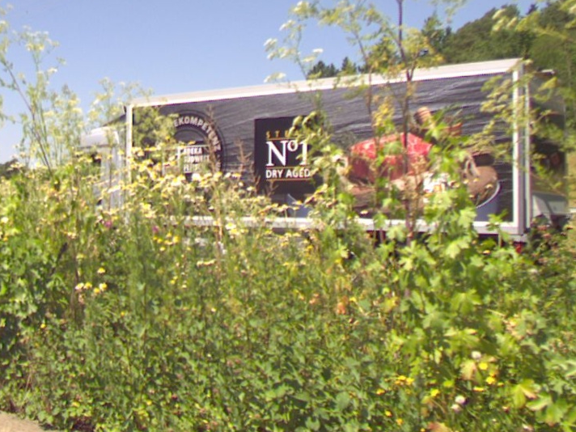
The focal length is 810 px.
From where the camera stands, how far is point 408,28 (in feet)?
8.39

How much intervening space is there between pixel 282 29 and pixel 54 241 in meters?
1.09

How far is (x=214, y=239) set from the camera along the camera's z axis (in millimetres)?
2720

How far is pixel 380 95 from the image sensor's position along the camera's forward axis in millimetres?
2625

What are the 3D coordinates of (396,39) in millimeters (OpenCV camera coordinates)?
(317, -526, 2600)

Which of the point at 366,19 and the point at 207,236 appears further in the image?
the point at 207,236

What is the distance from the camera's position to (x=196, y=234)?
8.70 feet

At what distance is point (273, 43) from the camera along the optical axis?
280cm

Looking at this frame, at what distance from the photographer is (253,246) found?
9.35 ft

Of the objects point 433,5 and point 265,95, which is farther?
point 265,95

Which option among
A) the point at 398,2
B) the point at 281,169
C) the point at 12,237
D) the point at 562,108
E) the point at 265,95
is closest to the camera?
the point at 562,108

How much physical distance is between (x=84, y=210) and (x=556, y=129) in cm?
149

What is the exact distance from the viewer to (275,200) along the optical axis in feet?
9.53

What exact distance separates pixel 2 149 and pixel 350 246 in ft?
4.79

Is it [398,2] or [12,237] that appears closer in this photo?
[398,2]

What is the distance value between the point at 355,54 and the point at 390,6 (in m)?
0.19

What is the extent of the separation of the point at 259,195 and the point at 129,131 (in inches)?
72.5

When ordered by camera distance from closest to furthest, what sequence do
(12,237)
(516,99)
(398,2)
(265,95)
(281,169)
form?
(516,99), (398,2), (12,237), (281,169), (265,95)

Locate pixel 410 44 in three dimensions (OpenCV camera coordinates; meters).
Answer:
(0.35, -0.50, 2.56)

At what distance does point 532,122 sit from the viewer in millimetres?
1962

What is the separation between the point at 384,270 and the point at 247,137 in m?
0.71

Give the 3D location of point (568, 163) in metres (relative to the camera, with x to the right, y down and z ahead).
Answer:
(0.71, -0.14, 2.37)

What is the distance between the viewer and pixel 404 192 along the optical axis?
8.34 ft
